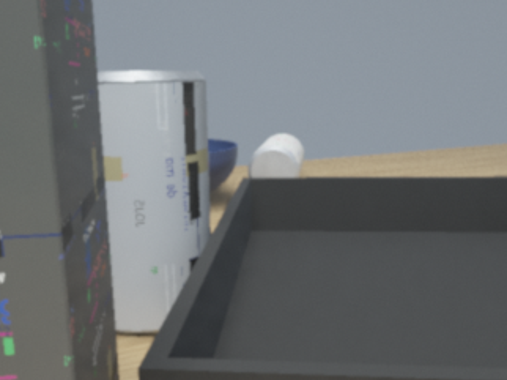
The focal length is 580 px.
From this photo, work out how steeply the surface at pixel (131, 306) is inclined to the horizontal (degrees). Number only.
90
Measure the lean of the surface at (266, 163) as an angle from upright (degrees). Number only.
0
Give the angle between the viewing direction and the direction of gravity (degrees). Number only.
79
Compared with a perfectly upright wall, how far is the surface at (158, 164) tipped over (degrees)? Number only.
0
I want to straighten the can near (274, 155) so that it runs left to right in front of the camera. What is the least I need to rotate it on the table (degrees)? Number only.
83
